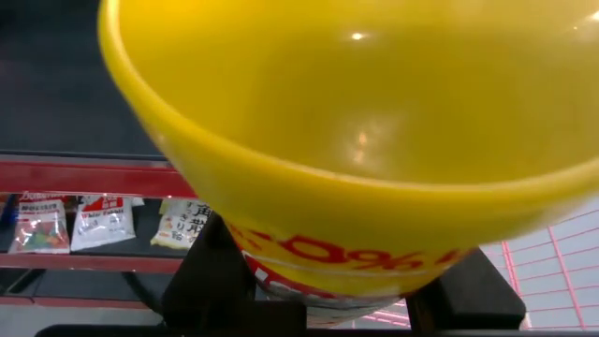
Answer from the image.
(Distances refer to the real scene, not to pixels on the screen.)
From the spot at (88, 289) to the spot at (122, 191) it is 0.948 metres.
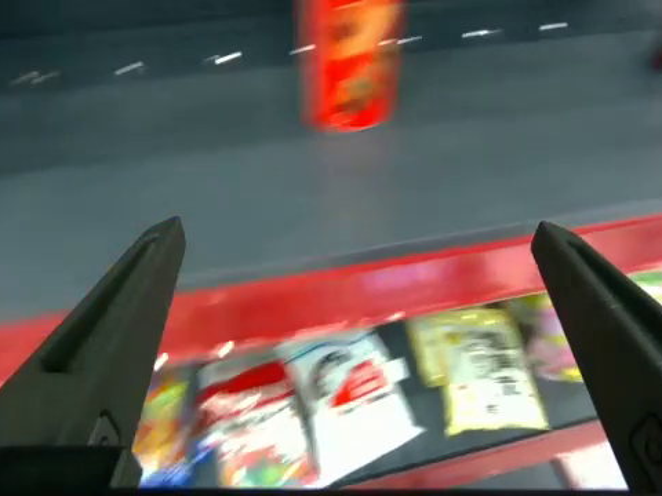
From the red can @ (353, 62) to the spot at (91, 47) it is 0.271 metres.
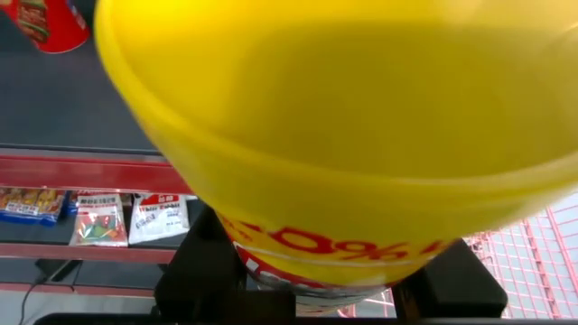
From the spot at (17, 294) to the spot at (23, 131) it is 1.135 metres.
